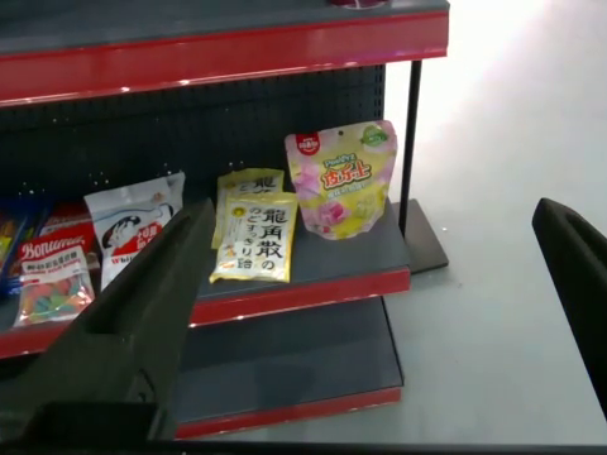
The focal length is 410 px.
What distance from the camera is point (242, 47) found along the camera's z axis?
0.374 meters

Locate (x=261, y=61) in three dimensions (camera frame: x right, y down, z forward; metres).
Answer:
(-0.036, -0.149, 0.380)

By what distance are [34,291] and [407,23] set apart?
2.286 ft

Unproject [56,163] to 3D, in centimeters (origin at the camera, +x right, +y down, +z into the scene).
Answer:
(-46.2, -12.0, 83.3)

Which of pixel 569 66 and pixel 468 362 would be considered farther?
pixel 569 66

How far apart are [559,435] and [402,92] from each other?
1.350 metres

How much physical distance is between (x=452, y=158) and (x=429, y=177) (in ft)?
0.452

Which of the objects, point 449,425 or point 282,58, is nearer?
point 282,58

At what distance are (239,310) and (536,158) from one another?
1.348 meters

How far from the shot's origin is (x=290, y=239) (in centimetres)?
73.6

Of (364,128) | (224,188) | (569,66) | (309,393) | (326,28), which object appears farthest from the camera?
(569,66)

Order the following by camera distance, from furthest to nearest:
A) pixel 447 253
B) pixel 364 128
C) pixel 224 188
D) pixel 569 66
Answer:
pixel 569 66 > pixel 447 253 > pixel 224 188 > pixel 364 128

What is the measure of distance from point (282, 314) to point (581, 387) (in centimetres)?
79.9

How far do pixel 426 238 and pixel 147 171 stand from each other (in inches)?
33.68

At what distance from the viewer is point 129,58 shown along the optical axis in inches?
14.74

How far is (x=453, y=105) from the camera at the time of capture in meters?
1.698

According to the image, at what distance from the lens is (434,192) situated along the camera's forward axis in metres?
1.444

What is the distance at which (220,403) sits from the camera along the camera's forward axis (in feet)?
3.256

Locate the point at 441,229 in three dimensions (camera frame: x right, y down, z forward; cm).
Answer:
(46.6, 0.8, 134.8)

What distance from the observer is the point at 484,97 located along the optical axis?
171.7 centimetres

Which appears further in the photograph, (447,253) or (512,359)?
(447,253)

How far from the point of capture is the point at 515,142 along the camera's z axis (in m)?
1.568

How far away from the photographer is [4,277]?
0.750 meters
